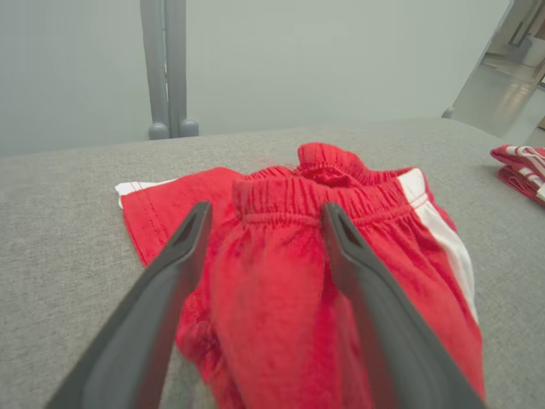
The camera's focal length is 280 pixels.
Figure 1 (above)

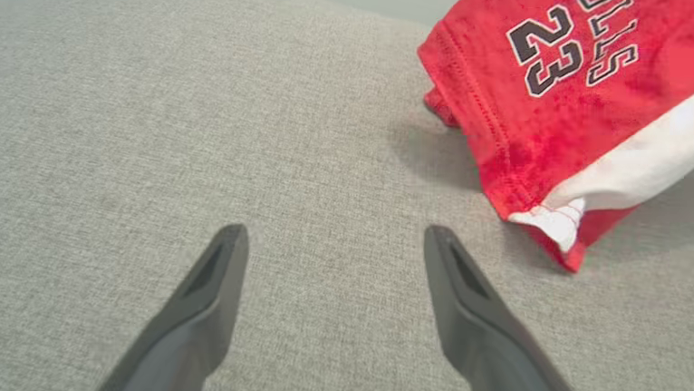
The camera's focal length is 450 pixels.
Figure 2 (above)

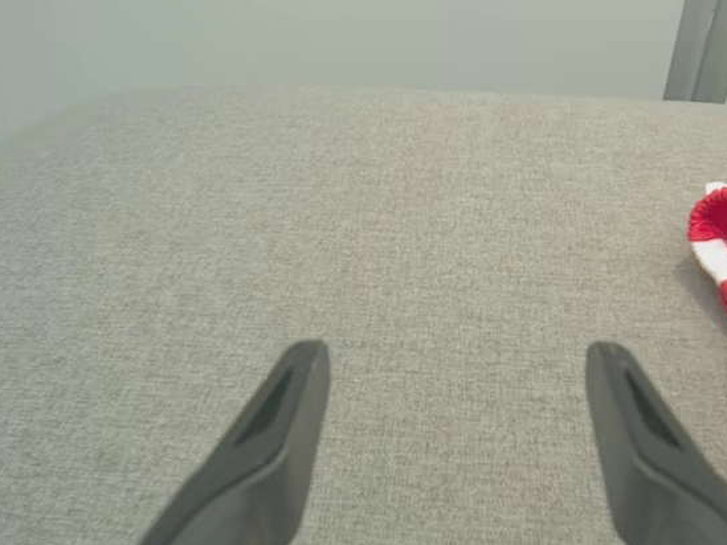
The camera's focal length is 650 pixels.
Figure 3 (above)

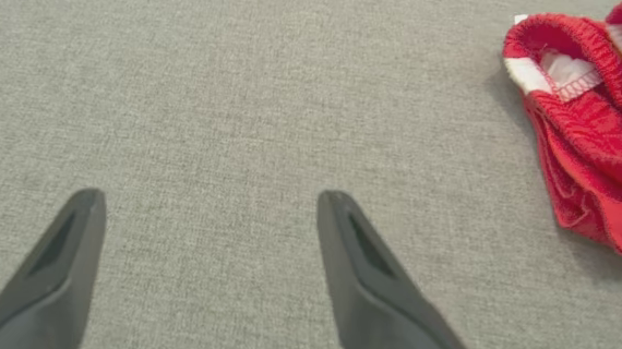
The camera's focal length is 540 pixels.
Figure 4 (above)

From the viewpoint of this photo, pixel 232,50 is 26.9 centimetres away.
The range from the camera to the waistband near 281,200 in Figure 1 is 11.6 centimetres.
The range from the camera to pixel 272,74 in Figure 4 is 25.8 centimetres.
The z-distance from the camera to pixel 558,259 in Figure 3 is 25.8 centimetres.
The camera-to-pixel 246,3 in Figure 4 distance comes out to 30.6 centimetres.
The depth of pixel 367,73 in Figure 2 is 30.7 centimetres.
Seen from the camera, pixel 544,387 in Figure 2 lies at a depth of 6.5 centimetres.
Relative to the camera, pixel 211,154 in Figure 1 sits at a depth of 28.8 centimetres.
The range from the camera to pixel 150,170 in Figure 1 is 24.6 centimetres.
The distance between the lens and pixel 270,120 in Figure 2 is 24.7 centimetres.
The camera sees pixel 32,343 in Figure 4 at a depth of 6.7 centimetres.
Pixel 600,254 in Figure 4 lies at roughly 21.4 centimetres from the camera.
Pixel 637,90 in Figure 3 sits 70.7 centimetres from the camera.
